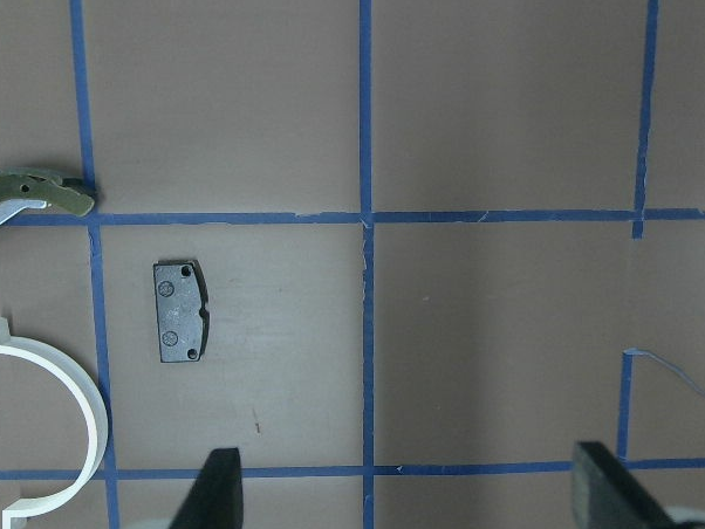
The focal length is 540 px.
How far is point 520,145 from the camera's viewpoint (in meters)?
0.472

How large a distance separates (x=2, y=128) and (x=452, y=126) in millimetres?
386

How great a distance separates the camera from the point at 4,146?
0.469 meters

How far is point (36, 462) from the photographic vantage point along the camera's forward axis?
0.511 meters

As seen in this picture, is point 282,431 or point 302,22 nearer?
point 302,22

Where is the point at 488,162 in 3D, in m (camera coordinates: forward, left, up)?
(0.474, -0.120, 0.090)

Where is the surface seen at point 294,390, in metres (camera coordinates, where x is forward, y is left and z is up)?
(0.503, 0.053, -0.116)

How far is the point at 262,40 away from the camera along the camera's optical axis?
45.7 cm

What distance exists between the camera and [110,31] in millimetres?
455

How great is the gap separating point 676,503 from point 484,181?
0.368m

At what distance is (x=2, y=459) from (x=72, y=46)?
380mm

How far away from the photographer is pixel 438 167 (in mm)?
474

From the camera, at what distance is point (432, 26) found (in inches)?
17.97

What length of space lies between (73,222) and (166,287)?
99 mm

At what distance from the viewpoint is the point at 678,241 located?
19.10 inches

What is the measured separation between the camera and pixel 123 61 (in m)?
0.459

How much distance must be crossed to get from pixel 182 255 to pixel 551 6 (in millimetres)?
383

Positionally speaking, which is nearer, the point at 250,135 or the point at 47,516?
the point at 250,135

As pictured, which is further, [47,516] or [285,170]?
[47,516]

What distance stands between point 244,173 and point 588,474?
39.5 centimetres

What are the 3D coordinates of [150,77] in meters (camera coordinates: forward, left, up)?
(0.461, 0.171, 0.158)
